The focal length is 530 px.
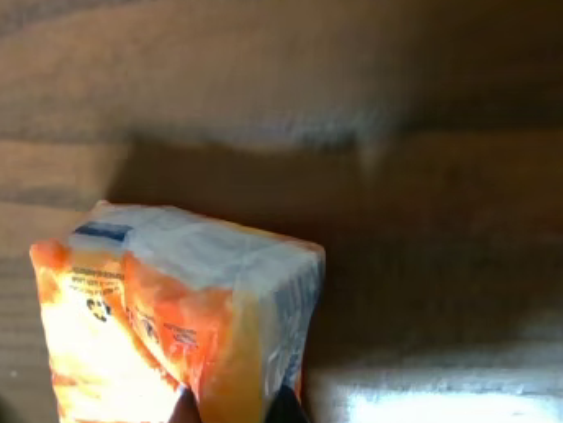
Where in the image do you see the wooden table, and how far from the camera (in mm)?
(495,99), 76 mm

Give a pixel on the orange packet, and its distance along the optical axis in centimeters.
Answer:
(175,300), 8.0 centimeters

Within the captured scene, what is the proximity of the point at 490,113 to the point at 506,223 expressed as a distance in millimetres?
16

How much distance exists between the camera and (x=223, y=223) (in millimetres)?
97

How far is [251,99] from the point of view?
9.0 centimetres

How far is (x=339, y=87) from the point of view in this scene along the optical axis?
0.084m

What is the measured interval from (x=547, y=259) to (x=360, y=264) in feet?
0.089

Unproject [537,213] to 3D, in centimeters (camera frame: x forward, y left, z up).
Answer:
(7.9, -3.6, 0.0)

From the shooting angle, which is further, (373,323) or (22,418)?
(22,418)

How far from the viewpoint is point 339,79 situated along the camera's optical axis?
8.3 cm

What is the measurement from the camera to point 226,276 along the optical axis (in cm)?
8.1

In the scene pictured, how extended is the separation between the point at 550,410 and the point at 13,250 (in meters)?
0.117

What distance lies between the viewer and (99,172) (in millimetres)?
107

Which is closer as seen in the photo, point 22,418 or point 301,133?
point 301,133

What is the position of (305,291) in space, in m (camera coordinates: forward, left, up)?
(0.088, -0.004, -0.013)

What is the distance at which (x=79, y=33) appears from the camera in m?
0.099

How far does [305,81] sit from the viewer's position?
0.086 meters

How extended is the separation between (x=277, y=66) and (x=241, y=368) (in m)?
0.047

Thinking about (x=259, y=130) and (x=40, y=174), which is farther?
(x=40, y=174)
